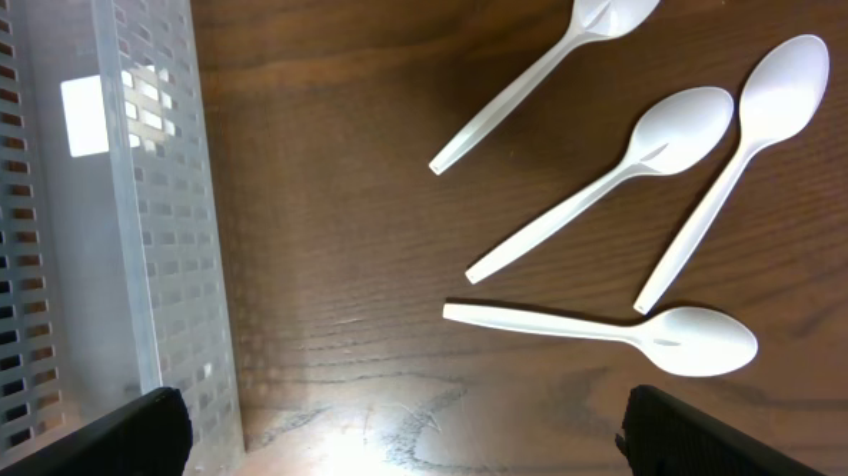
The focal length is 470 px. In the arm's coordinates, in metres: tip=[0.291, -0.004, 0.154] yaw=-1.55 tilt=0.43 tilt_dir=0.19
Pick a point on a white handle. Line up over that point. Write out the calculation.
White handle: pixel (695, 227)
Going straight down, the gripper lands at: (421, 317)
Error right in the picture ≈ 0.145 m
Error up in the picture ≈ 0.051 m
Picture right, in the arm's axes = (cos(yaw), sin(yaw)) = (cos(-1.55), sin(-1.55)) = (0.021, -1.000)
Picture up, in the arm's axes = (-sin(yaw), cos(yaw)) = (1.000, 0.021)
Move = error right * picture right + error up * picture up = 0.145 * (0.021, -1.000) + 0.051 * (1.000, 0.021) = (0.054, -0.144) m
Target = tip + move = (0.291, -0.004) + (0.054, -0.144) = (0.345, -0.148) m
Length of the move = sqrt(0.054^2 + (-0.144)^2) = 0.154 m
Lined up to begin with (within 0.02 m)? 0.154 >= 0.02, so no
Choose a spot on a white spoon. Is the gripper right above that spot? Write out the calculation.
White spoon: pixel (788, 80)
Going straight down, the gripper lands at: (421, 317)
Error right in the picture ≈ 0.188 m
Error up in the picture ≈ 0.127 m
Picture right, in the arm's axes = (cos(yaw), sin(yaw)) = (cos(-1.55), sin(-1.55)) = (0.021, -1.000)
Picture up, in the arm's axes = (-sin(yaw), cos(yaw)) = (1.000, 0.021)
Move = error right * picture right + error up * picture up = 0.188 * (0.021, -1.000) + 0.127 * (1.000, 0.021) = (0.131, -0.185) m
Target = tip + move = (0.291, -0.004) + (0.131, -0.185) = (0.422, -0.189) m
Length of the move = sqrt(0.131^2 + (-0.185)^2) = 0.227 m
Lined up (within 0.02 m)? 0.227 >= 0.02, so no
